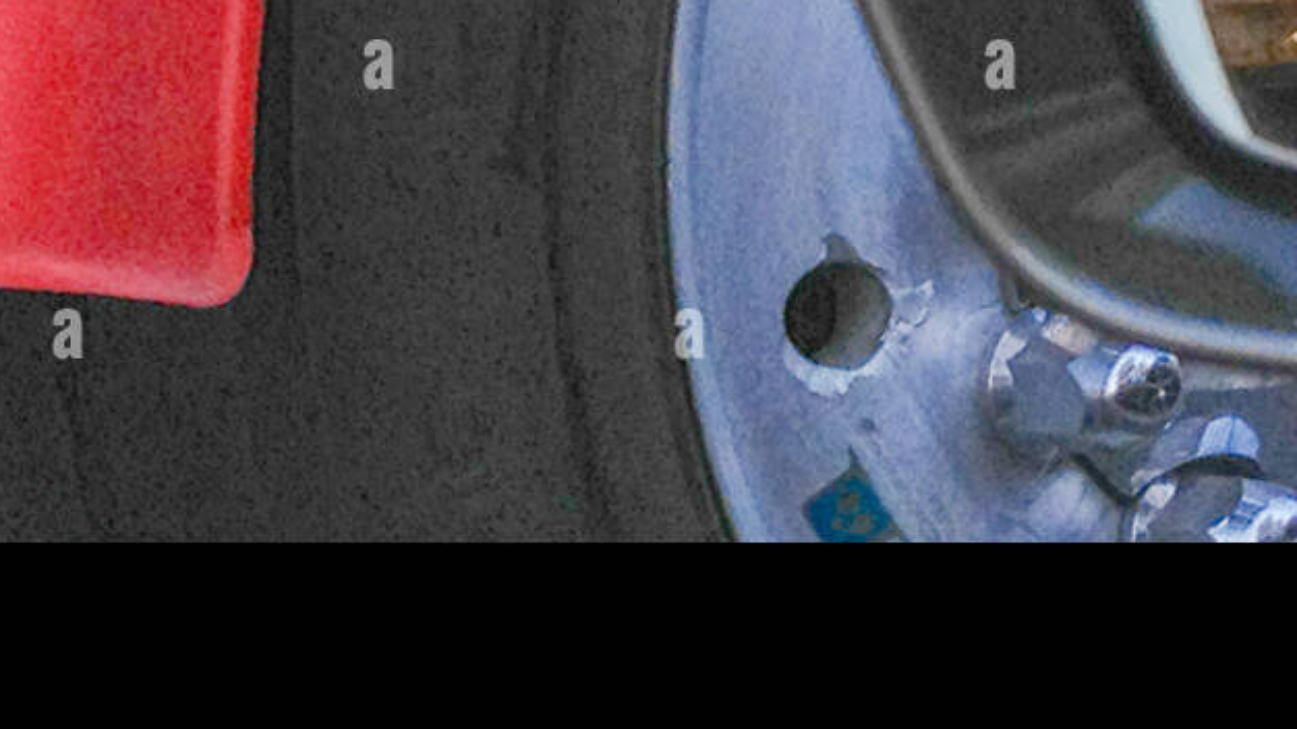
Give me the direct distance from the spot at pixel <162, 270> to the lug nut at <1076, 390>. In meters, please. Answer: 0.3 m
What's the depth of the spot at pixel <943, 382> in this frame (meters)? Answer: 1.5 m
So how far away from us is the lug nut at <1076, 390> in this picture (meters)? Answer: 1.5 m
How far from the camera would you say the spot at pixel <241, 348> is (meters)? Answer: 1.4 m
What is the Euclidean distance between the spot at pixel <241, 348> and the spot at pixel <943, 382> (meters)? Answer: 0.2 m
